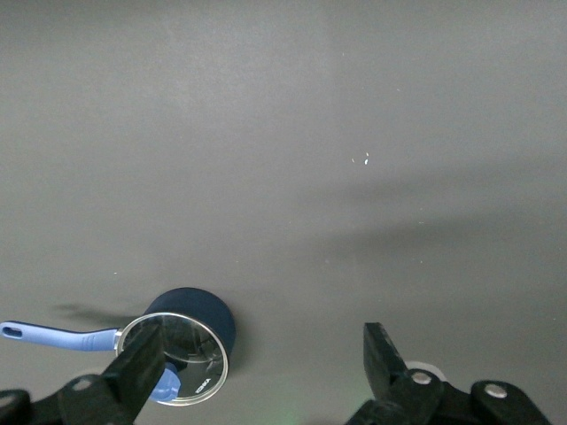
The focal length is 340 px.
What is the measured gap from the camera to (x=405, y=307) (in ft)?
1.85

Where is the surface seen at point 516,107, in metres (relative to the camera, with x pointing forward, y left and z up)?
(0.462, -0.313, 0.148)

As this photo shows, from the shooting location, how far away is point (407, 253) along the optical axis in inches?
21.03

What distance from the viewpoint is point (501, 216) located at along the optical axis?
0.51 m

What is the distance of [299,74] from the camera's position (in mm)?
466

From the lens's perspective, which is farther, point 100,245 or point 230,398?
point 230,398

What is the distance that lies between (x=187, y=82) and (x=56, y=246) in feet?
1.16

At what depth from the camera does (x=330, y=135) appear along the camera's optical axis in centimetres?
48.9

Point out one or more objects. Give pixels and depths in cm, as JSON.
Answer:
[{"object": "blue handle", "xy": [58, 335], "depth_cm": 51.4}]

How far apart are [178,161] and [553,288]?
0.61 metres

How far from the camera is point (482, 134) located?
0.47 m

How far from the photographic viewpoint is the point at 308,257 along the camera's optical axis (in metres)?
0.55

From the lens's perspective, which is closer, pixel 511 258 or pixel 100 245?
pixel 511 258

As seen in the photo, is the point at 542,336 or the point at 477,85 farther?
the point at 542,336

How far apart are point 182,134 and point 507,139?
0.46m

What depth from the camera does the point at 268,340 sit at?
0.60 metres

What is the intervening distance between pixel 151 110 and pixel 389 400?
0.50m

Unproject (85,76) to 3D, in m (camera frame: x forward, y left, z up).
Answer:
(0.484, 0.286, 0.199)
